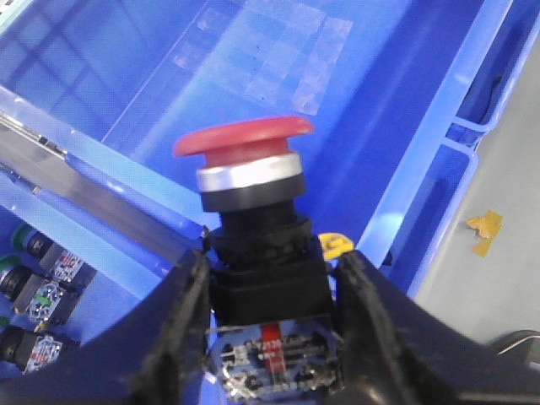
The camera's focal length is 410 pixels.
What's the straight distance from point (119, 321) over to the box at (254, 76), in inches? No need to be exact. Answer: 16
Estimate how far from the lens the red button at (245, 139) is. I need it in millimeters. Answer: 102
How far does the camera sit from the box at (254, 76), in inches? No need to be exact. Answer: 18
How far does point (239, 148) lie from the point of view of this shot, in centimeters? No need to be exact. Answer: 11
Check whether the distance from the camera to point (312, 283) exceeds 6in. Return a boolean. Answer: False
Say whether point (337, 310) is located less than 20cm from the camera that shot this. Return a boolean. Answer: True
